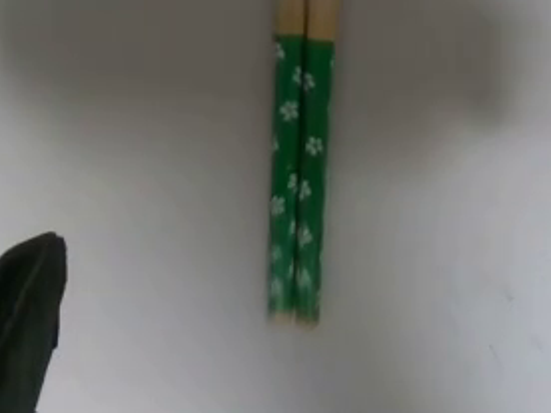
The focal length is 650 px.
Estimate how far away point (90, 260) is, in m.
0.184
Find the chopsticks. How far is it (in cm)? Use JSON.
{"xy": [302, 134], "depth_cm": 16.9}
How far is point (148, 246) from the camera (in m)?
0.183
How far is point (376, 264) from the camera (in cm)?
18.2
